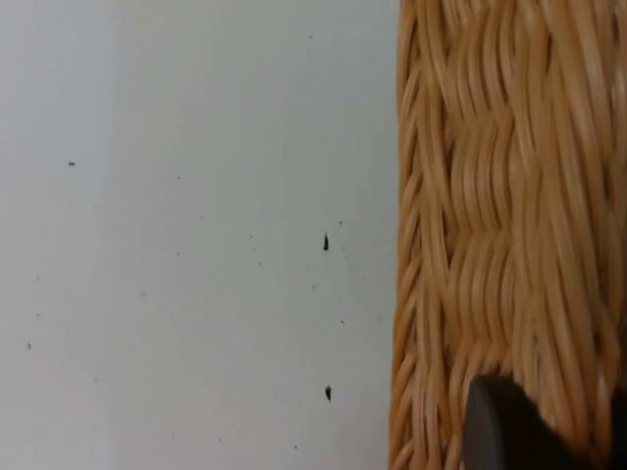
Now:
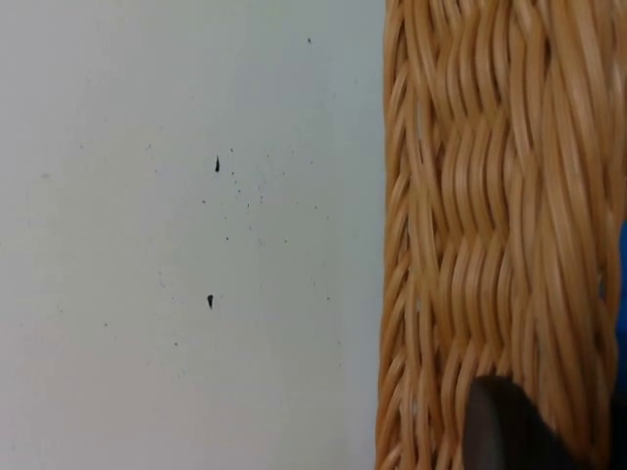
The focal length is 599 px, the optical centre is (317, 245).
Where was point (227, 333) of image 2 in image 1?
[355, 430]
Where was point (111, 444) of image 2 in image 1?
out of view
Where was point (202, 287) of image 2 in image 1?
[321, 382]
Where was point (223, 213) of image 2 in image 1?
[337, 292]
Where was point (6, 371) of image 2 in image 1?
out of view
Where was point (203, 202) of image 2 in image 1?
[313, 282]
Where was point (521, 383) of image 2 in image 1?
on the gripper
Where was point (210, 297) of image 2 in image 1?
[331, 392]
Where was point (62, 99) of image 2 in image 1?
[147, 194]
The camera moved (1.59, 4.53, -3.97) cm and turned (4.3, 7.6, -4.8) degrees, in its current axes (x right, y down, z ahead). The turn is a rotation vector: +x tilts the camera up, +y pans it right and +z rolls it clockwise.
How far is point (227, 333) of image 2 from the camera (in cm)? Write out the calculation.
Match in image 1: (355, 430)
Lens distortion: small
Without the rotation = (355, 430) rotated by (-4.3, -7.6, 4.8) degrees = (257, 480)
Disparity in y = 480 − 333 = 147 px
Pixels from centre = 480 − 245 = 235 px
Depth = (focal length × move down − pixels from centre × move ahead) ÷ disparity = (599 × 4.53 − 235 × (-3.97)) ÷ 147 = (2713.47 − (-932.95)) ÷ 147 = 3646.42 ÷ 147 = 24.8 cm
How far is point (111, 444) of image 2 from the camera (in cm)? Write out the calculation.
Match in image 1: out of view, so can't triangulate
Depth by eye ≈ 22.0 cm
